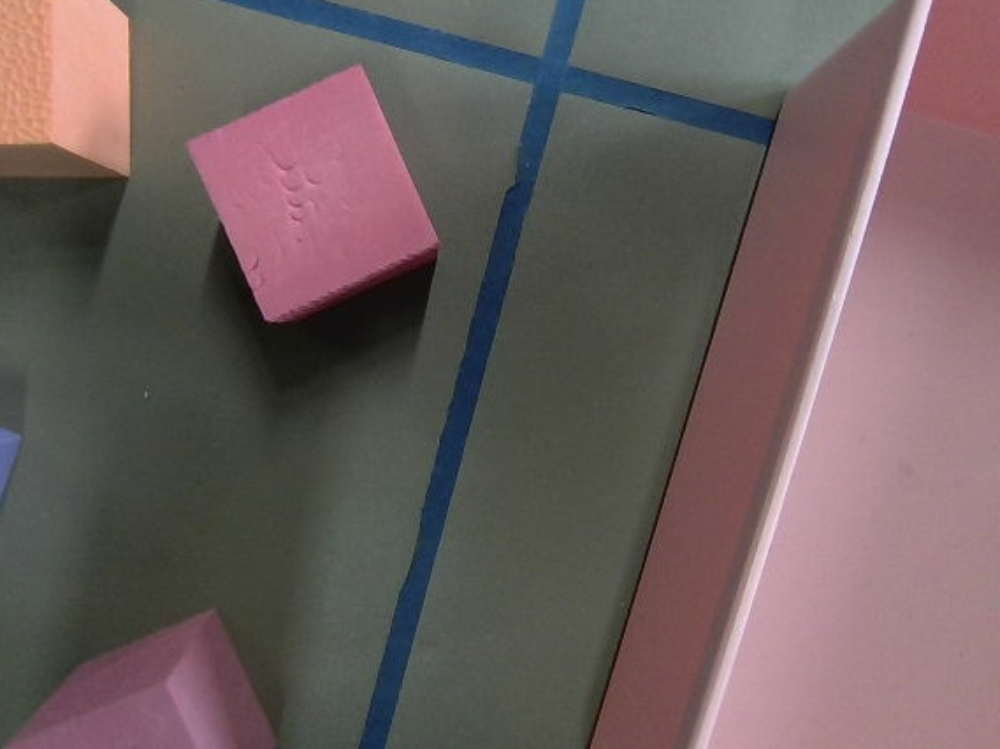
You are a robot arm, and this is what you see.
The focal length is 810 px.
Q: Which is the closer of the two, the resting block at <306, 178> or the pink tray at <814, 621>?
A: the resting block
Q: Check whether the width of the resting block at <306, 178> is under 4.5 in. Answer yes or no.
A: yes
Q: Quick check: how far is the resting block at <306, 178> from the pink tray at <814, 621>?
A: 24.7 cm
